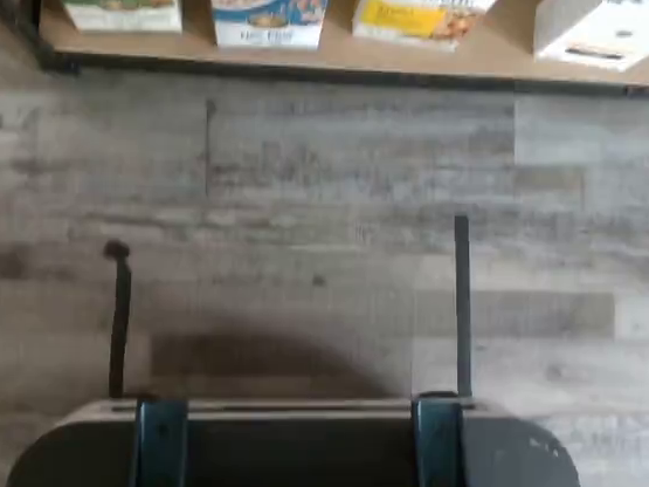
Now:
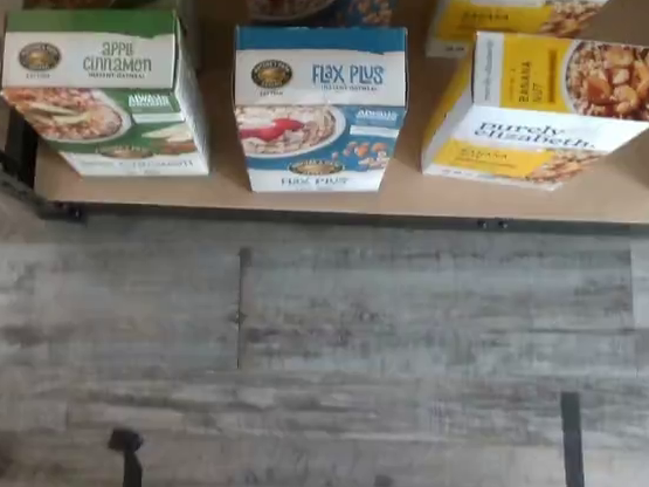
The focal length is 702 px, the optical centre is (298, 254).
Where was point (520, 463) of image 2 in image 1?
[423, 267]
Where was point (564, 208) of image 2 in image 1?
[460, 66]
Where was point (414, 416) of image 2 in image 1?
[344, 232]
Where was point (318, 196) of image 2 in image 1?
[269, 50]
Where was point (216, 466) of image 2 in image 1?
[190, 270]
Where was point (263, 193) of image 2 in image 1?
[226, 47]
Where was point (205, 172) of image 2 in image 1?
[179, 30]
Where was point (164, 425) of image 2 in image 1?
[147, 239]
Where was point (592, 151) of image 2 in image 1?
[472, 8]
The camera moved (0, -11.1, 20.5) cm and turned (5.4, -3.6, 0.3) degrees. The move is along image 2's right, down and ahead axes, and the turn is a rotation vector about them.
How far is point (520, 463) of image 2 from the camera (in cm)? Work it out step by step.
In image 1: (423, 267)
Lens distortion: small
With the camera's turn undone = (423, 267) rotated by (-5.4, 3.6, -0.3) degrees = (470, 333)
Disparity in y = 333 - 463 = -130 px
Pixels from centre = 333 - 254 = 79 px
Depth = (focal length * move down - pixels from centre * move ahead) / disparity = (702 * (-11.1) - 79 * 20.5) / (-130) = (-7792.2 - 1619.5) / (-130) = -9411.7 / (-130) = 72.4 cm
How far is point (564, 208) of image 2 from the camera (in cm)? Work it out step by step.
In image 1: (460, 66)
Lens distortion: small
With the camera's turn undone = (460, 66) rotated by (-5.4, 3.6, -0.3) degrees = (503, 132)
Disparity in y = 132 - 208 = -76 px
Pixels from centre = 132 - 254 = -122 px
Depth = (focal length * move down - pixels from centre * move ahead) / disparity = (702 * (-11.1) - (-122) * 20.5) / (-76) = (-7792.2 - (-2501)) / (-76) = -5291.2 / (-76) = 69.6 cm
